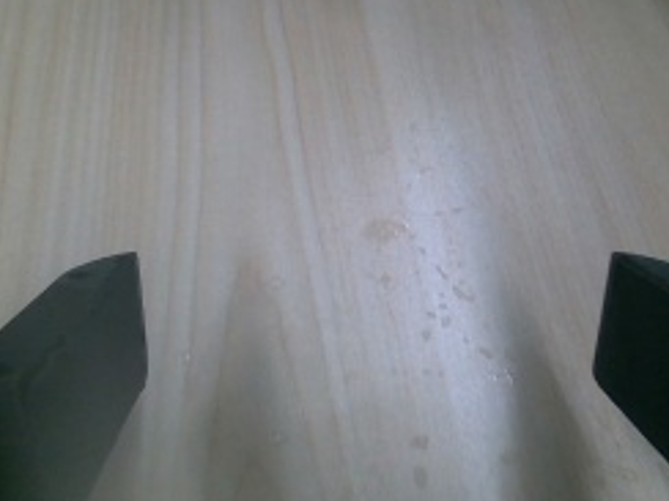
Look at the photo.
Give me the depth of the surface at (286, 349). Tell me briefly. Depth: 0.120 meters.
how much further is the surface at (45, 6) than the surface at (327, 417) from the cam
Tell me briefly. The surface at (45, 6) is 0.055 meters farther back.
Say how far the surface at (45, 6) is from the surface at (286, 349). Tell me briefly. Roughly 0.126 meters.
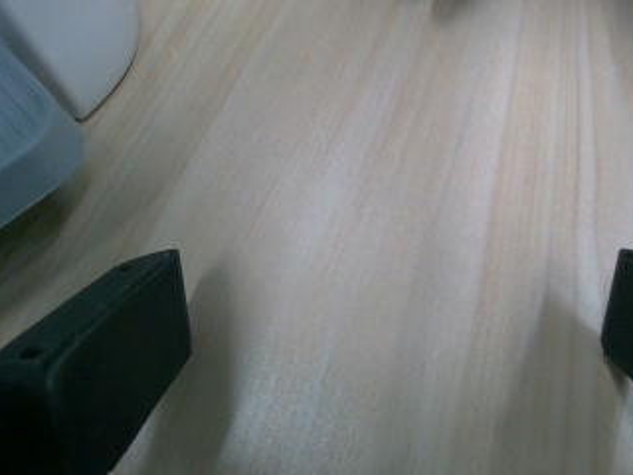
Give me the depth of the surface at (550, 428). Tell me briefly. Depth: 0.087 meters.
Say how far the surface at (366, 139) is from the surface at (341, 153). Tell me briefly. Roughly 0.009 meters.
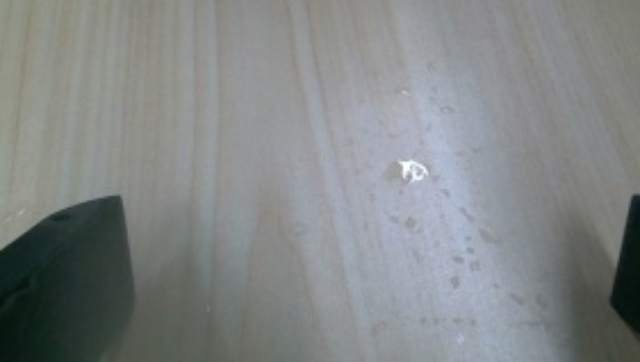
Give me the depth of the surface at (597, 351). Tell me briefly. Depth: 0.090 meters.
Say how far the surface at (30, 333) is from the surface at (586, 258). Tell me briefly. Roughly 0.097 meters.
